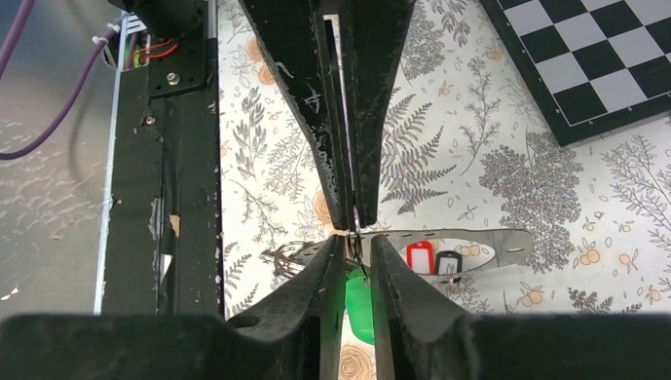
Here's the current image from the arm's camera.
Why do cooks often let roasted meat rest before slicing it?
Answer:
Resting helps the meat hold on to its juices when it is cut.
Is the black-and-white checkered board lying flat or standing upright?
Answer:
The checkered board is lying flat on the surface.
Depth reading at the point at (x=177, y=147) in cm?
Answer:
46.4cm.
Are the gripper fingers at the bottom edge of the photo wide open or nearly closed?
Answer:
Nearly closed
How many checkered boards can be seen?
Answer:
Just one
